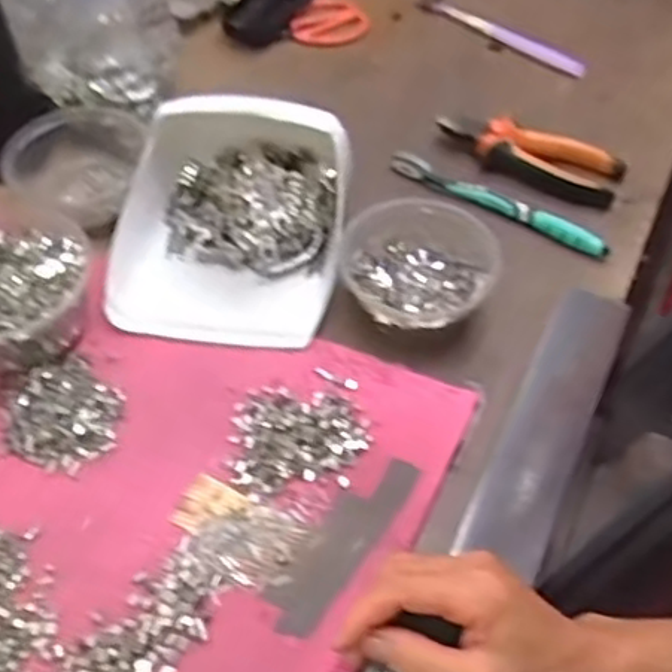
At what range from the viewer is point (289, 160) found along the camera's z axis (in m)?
0.64

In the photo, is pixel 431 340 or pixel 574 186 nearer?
pixel 431 340

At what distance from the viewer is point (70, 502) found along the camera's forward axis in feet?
1.66

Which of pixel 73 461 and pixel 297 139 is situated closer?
pixel 73 461

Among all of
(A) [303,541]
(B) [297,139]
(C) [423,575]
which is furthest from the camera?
(B) [297,139]

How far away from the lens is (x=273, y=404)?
1.769ft

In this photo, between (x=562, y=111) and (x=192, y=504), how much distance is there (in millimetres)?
509

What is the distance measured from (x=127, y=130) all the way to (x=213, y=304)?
18.2cm

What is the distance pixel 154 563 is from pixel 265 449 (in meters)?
0.09

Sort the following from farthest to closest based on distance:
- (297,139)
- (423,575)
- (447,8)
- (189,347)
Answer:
(447,8) → (297,139) → (189,347) → (423,575)

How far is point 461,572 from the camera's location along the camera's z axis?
1.358 feet

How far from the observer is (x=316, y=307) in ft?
1.91

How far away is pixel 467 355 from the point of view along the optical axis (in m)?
0.58

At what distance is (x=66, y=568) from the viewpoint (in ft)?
1.57

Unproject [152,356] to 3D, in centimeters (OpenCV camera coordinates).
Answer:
(-12.1, 1.4, 57.0)

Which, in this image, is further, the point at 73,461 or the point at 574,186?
the point at 574,186

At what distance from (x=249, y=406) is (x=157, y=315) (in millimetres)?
99

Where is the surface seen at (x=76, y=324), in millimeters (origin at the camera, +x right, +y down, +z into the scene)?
(-172, -8, 574)

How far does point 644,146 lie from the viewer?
721 millimetres

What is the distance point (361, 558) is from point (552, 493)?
12.2 centimetres

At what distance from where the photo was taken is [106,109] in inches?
26.50

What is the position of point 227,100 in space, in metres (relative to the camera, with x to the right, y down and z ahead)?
(-0.076, -0.164, 0.599)

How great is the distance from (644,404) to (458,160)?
0.58m
